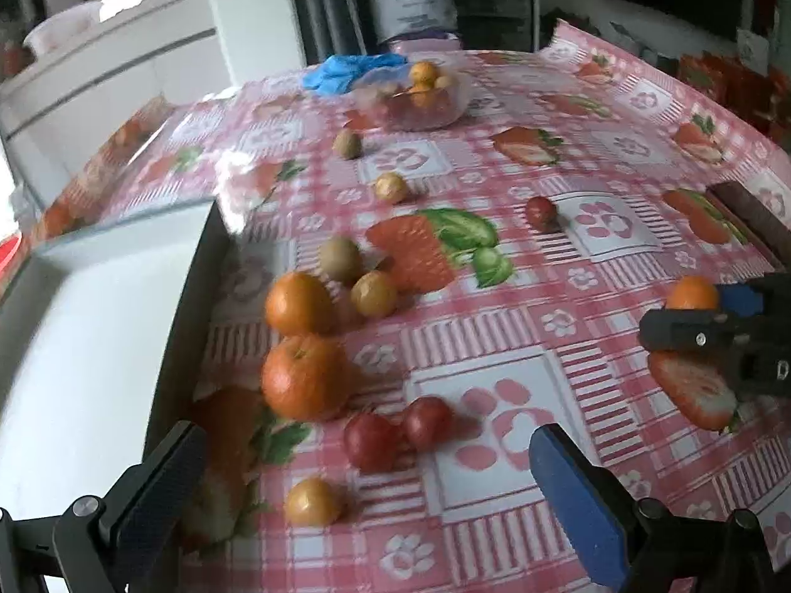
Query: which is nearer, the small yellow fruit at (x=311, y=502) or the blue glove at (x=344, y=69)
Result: The small yellow fruit
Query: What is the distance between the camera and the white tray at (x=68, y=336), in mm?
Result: 224 millimetres
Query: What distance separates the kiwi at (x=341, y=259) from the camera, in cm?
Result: 21.1 centimetres
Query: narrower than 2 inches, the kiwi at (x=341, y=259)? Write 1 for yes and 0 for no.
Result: 1
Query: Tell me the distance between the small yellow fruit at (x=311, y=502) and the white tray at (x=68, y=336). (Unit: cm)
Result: 22.7 centimetres
